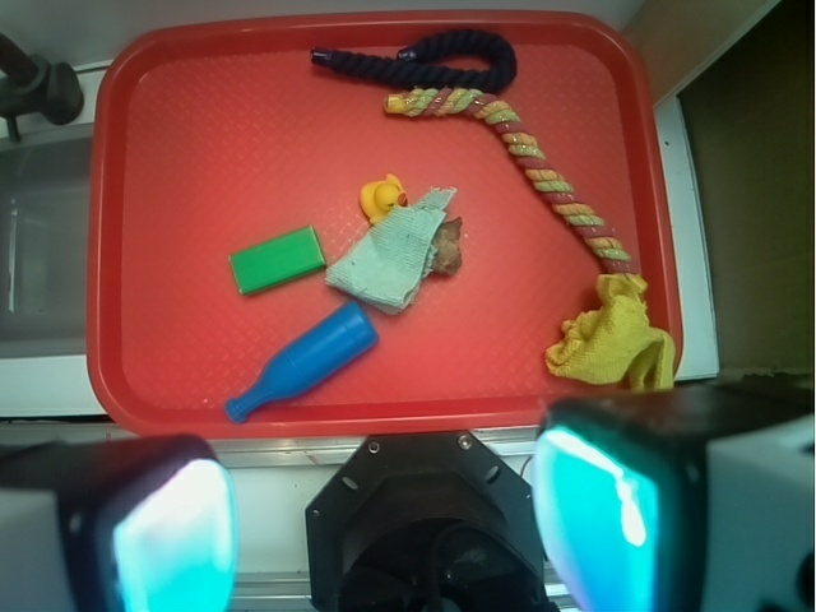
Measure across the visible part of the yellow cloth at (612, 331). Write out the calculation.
Real span ~ 6.9 cm
Endpoints: (607, 383), (619, 274)
Apparent span = sqrt((619 - 607)**2 + (383 - 274)**2) = 110 px
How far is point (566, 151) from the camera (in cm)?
30.4
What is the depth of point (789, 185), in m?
0.230
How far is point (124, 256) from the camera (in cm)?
29.6
